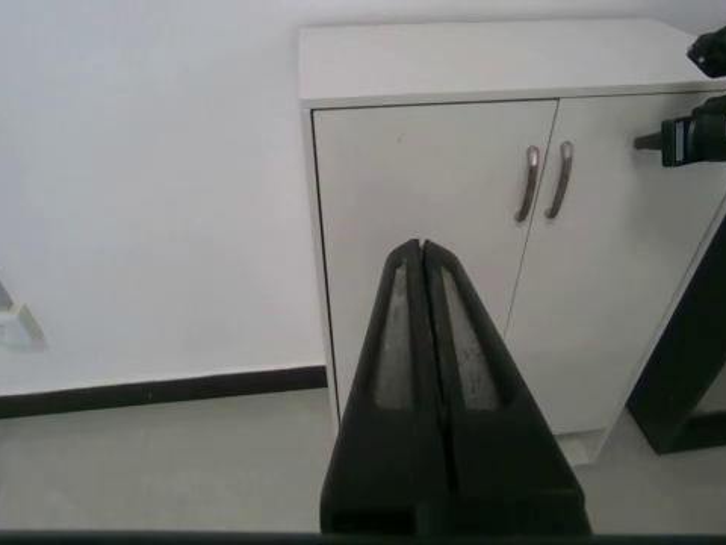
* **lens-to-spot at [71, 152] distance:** 26.3 in
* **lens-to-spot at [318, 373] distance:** 39.0 in
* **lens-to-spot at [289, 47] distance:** 24.3 in
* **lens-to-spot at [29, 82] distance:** 24.0 in
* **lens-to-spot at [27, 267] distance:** 30.5 in
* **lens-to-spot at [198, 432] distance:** 37.4 in
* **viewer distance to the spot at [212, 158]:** 27.3 in
